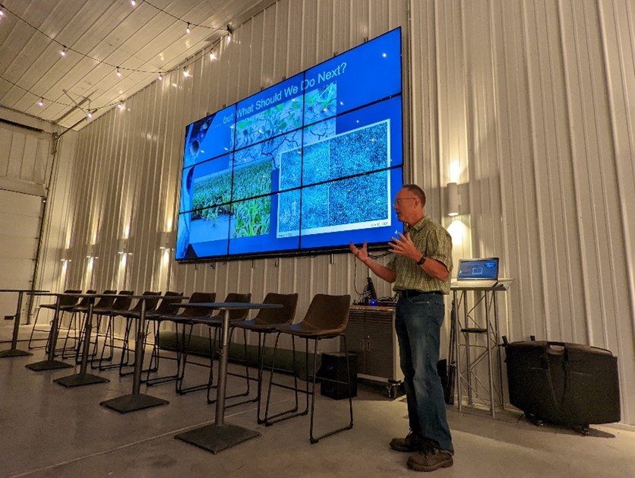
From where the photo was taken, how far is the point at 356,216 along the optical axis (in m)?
4.52

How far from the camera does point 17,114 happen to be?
10555mm

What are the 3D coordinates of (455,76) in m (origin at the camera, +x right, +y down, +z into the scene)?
(1.49, -1.75, 4.11)

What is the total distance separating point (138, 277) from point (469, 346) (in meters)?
6.72

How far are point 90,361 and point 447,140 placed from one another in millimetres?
5353

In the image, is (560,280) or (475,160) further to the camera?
(475,160)

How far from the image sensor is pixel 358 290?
448 cm

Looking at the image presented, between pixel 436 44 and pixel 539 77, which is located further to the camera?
pixel 436 44

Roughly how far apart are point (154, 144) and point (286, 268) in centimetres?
486

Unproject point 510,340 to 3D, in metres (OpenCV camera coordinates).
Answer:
(1.74, 0.91, 3.44)

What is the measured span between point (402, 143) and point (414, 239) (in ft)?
7.27

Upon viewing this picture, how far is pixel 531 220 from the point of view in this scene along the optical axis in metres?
3.45

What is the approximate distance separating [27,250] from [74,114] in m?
3.99

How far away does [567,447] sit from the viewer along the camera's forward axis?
2.49 metres

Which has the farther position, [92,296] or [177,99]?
[177,99]

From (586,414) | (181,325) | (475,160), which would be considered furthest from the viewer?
(181,325)

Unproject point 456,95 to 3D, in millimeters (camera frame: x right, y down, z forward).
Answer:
(1485, -1538, 4078)

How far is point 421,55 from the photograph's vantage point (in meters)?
4.42

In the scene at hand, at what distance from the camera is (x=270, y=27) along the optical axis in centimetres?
628

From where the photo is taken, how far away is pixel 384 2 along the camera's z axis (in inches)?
191

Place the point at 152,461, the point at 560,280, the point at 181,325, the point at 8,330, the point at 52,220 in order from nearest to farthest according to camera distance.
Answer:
1. the point at 152,461
2. the point at 560,280
3. the point at 181,325
4. the point at 8,330
5. the point at 52,220

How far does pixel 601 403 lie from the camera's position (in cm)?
271

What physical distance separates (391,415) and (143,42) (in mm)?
7751
